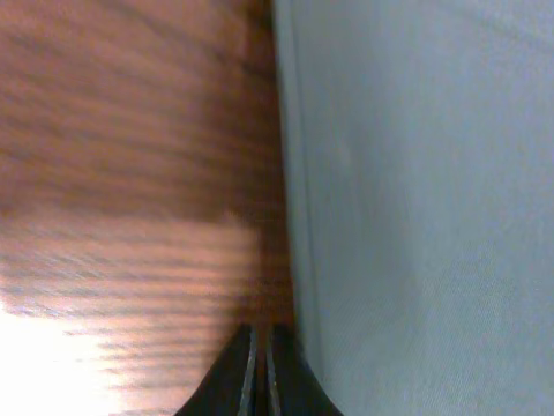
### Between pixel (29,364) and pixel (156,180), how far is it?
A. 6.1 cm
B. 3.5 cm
A

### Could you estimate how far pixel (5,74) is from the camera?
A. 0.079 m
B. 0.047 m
A

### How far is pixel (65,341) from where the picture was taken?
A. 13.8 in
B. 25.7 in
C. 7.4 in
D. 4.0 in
D

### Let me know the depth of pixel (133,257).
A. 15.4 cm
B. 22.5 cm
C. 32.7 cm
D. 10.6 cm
D

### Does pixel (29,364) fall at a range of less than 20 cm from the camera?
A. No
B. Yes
B

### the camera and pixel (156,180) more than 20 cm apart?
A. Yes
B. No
B

